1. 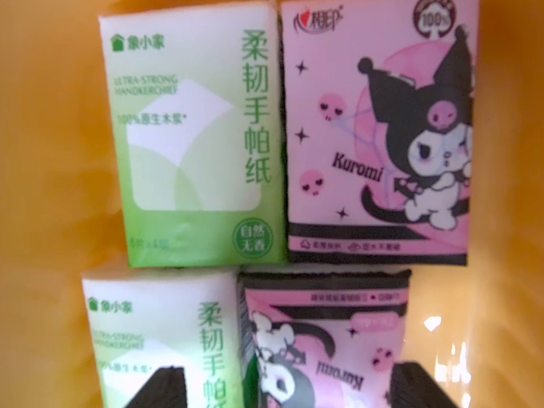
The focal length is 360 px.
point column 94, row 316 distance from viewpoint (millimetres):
120
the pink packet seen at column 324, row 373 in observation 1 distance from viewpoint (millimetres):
112
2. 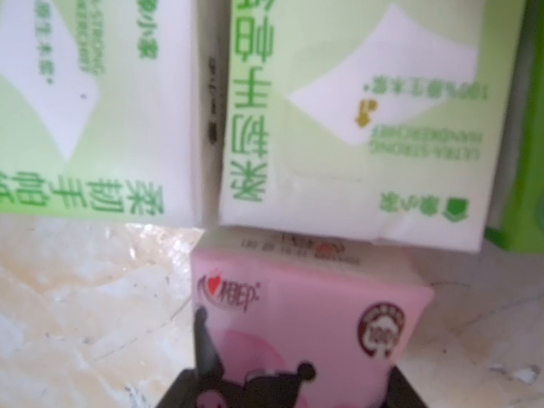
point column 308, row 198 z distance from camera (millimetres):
70
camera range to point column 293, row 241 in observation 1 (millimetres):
108
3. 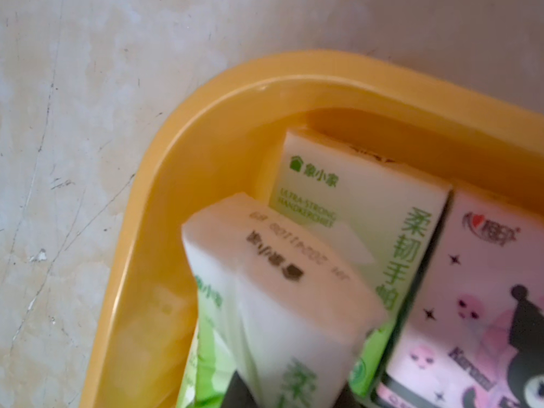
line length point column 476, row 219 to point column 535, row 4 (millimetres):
74
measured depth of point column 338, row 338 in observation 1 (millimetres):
109
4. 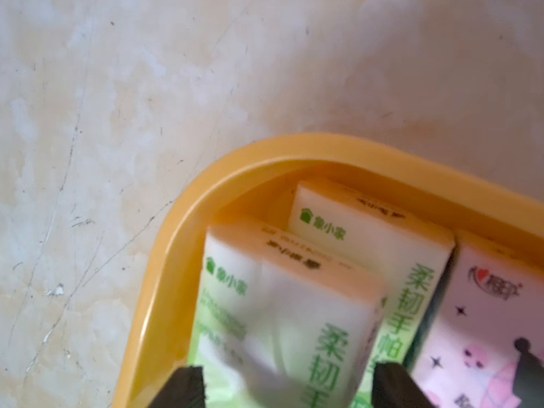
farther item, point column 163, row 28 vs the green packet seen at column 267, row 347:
point column 163, row 28
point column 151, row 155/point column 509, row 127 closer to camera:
point column 509, row 127
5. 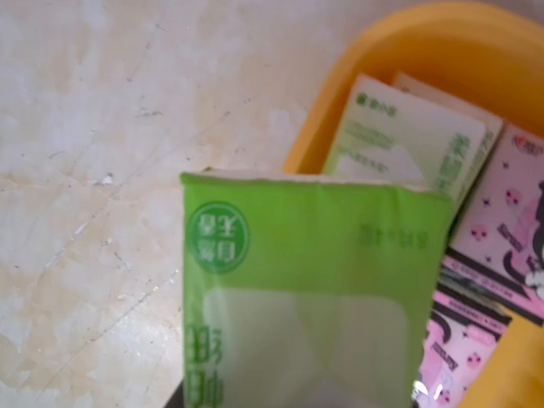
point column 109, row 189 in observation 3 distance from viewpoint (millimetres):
185
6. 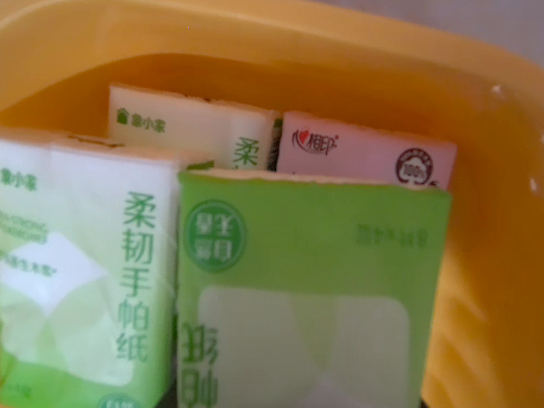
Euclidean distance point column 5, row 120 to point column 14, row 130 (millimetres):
9
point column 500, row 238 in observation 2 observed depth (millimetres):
73
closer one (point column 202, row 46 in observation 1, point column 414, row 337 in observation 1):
point column 202, row 46 in observation 1
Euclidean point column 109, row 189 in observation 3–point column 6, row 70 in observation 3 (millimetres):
87
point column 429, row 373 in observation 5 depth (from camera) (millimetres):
170
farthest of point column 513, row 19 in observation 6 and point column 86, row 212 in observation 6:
point column 513, row 19 in observation 6
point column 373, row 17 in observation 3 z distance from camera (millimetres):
128
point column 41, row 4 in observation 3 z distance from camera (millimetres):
183
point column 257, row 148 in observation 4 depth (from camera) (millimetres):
87
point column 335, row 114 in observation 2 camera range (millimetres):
66
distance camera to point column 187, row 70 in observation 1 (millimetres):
103
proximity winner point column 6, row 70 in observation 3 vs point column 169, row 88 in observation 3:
point column 169, row 88 in observation 3
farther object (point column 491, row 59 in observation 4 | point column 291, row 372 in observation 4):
point column 491, row 59 in observation 4
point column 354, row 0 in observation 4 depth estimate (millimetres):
135
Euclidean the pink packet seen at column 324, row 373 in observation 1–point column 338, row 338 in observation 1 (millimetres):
12
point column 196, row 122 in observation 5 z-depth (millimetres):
212
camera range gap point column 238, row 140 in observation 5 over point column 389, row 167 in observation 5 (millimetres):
70
